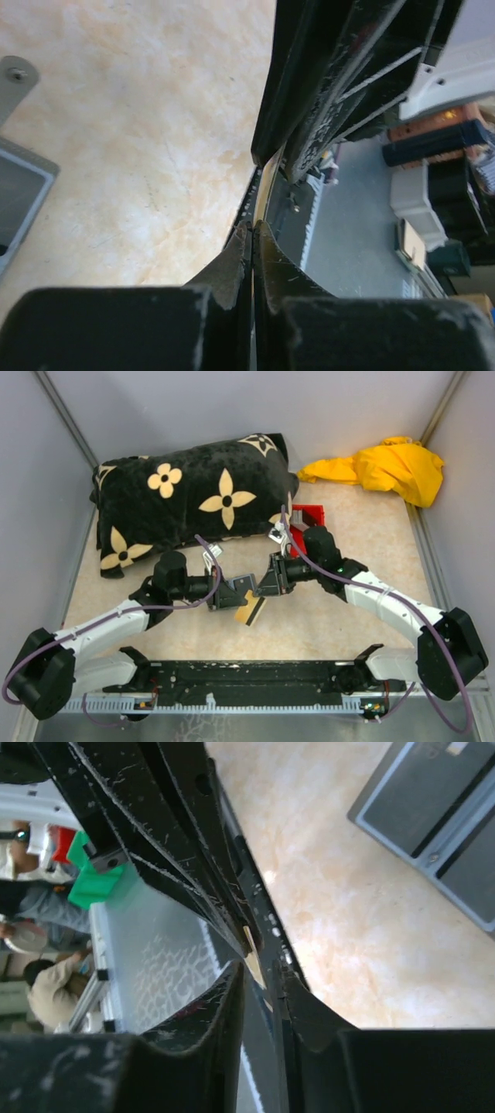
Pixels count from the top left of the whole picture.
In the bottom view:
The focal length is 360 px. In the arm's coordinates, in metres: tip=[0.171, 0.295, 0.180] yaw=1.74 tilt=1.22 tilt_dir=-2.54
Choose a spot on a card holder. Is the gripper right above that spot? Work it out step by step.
Card holder: at (489, 822)
Spot straight below the gripper: (438, 968)
Offset right in the image ≈ 0.047 m
Offset up in the image ≈ 0.091 m
Image right, in the arm's axes = (cos(yaw), sin(yaw)) = (cos(1.74), sin(1.74)) = (-0.168, 0.986)
Image up, in the arm's axes = (-sin(yaw), cos(yaw)) = (-0.986, -0.168)
Move = offset right × image right + offset up × image up = 0.047 × (-0.168, 0.986) + 0.091 × (-0.986, -0.168) = (-0.098, 0.031) m
New position = tip + move = (0.171, 0.295) + (-0.098, 0.031) = (0.073, 0.326) m
Length of the move = √((-0.098)² + 0.031²) = 0.103 m
Lined up (within 0.02 m)? 0.103 ≥ 0.02, so no
